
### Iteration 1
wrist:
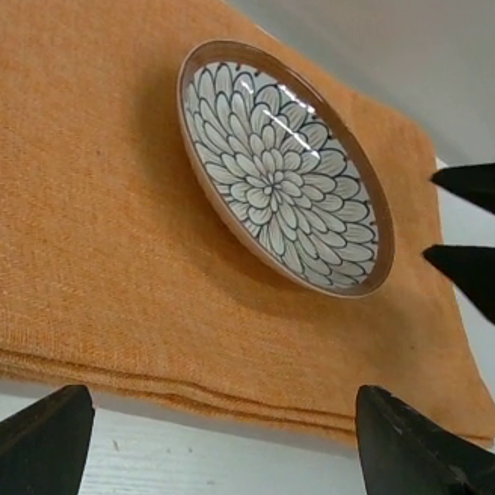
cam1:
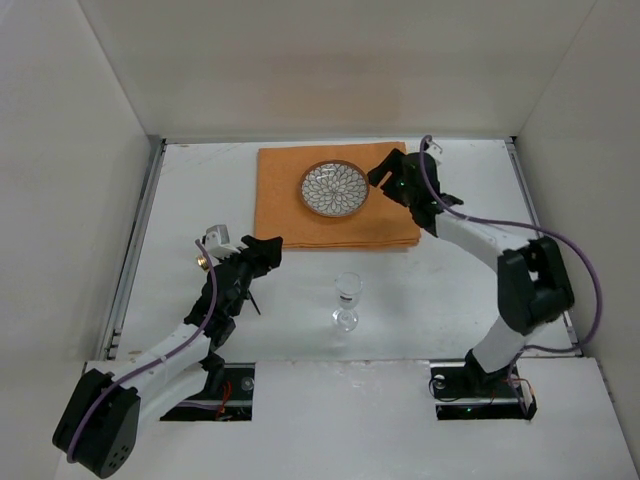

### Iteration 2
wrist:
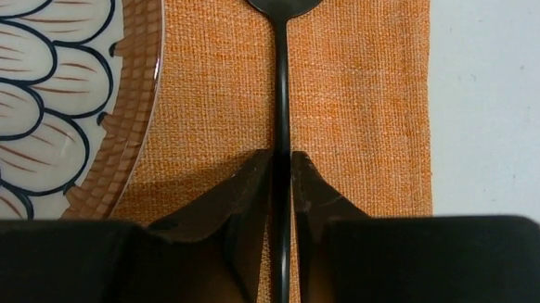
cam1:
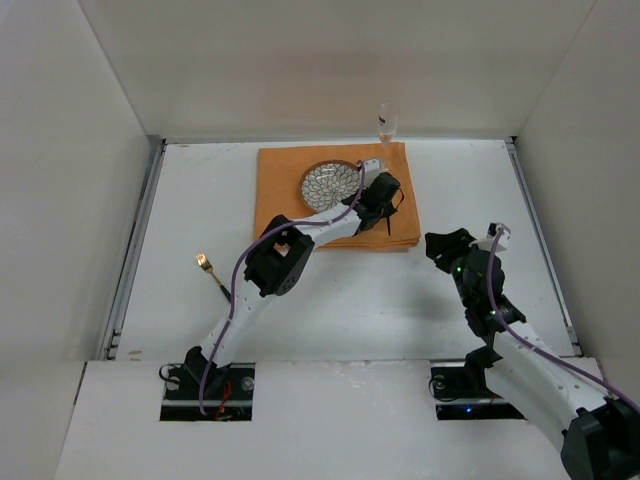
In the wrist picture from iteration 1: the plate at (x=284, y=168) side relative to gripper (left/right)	right
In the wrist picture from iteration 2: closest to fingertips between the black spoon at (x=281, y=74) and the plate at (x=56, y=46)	the black spoon
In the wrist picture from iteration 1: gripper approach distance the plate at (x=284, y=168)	29.9 centimetres
